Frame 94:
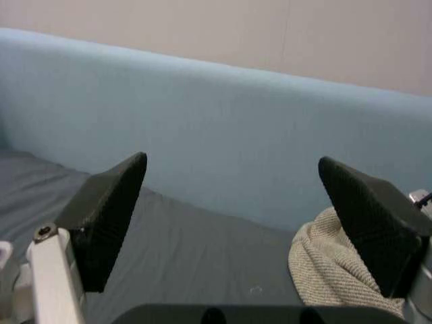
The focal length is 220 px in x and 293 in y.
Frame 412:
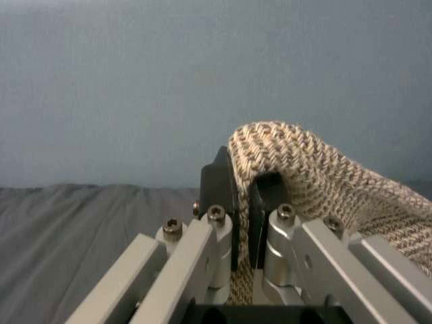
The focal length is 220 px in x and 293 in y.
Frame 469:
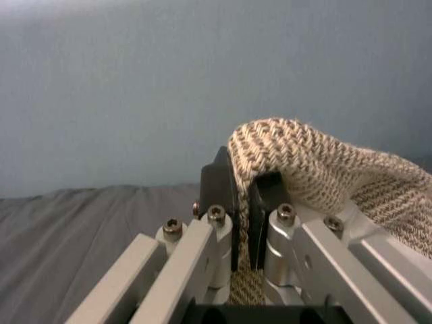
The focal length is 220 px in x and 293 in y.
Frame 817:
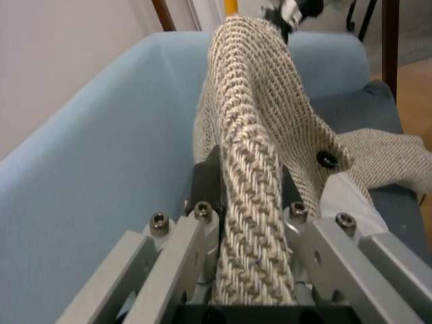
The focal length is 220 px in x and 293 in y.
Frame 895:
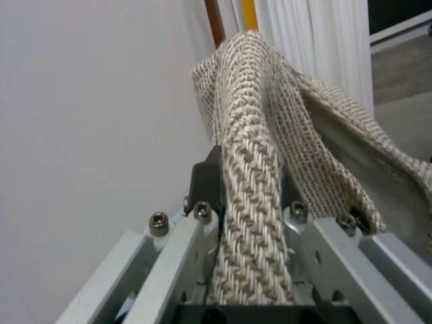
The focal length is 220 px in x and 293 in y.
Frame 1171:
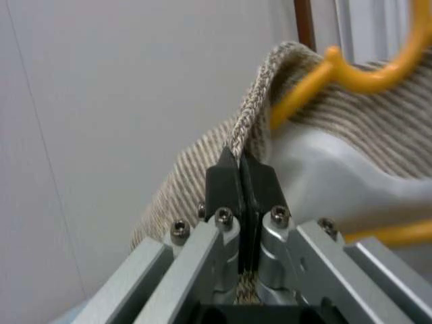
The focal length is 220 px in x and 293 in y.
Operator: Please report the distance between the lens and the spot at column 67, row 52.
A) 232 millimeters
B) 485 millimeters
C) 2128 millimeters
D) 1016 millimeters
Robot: B
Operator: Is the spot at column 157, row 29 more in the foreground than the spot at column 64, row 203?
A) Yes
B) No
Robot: B
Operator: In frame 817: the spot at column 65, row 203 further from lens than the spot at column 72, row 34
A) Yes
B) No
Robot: B
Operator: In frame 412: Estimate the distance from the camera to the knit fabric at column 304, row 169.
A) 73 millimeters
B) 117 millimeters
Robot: B
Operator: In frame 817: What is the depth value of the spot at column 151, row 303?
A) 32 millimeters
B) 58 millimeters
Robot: B
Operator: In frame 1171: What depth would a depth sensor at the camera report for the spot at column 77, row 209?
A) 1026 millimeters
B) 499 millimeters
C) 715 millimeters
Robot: B
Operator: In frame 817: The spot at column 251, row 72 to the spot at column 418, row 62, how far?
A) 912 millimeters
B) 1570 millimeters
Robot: B
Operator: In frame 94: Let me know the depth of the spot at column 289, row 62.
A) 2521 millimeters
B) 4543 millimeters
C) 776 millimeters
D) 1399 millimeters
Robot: C
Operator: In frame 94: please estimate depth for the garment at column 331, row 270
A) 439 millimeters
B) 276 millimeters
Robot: A
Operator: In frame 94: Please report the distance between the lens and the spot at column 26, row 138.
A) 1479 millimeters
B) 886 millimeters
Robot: B
